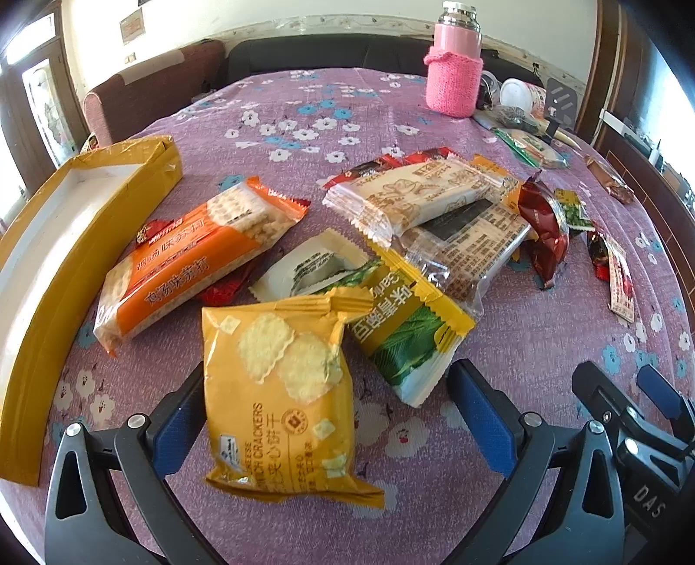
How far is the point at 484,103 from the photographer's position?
323 mm

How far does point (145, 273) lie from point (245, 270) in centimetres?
5.2

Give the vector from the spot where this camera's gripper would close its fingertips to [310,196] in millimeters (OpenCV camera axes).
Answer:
(-17, -97, 52)

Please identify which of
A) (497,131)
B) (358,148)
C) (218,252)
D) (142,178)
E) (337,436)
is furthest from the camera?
(497,131)

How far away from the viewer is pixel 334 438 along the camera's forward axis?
2.65 inches

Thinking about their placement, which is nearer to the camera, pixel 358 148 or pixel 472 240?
pixel 472 240

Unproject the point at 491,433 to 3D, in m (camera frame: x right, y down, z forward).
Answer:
(0.052, 0.049, 0.067)

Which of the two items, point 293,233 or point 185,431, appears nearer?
point 185,431

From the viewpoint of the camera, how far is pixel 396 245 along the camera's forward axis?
0.107 m

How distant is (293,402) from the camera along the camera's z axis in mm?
73

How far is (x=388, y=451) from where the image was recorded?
0.092m

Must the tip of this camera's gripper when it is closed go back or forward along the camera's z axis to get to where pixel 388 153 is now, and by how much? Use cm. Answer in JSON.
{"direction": "forward", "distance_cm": 8.8}

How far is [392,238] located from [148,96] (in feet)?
4.853

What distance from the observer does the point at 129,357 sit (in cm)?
11.2

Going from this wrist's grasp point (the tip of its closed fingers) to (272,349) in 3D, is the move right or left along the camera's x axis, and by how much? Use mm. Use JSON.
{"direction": "left", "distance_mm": 19}

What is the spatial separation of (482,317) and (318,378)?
9.9 centimetres

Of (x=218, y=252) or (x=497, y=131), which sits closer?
(x=218, y=252)

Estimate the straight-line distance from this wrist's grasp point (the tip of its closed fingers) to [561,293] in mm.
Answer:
157

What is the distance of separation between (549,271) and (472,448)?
118 millimetres

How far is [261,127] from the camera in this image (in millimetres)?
257

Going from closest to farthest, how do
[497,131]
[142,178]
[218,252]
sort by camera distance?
1. [218,252]
2. [142,178]
3. [497,131]

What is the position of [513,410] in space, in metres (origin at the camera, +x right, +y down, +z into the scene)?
(0.059, 0.042, 0.067)

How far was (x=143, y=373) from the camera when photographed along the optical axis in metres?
0.108

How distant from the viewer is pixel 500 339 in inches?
4.68

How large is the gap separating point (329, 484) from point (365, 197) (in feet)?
0.355

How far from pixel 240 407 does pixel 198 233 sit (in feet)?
0.277

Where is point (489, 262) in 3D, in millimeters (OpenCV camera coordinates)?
(65, -9, 99)
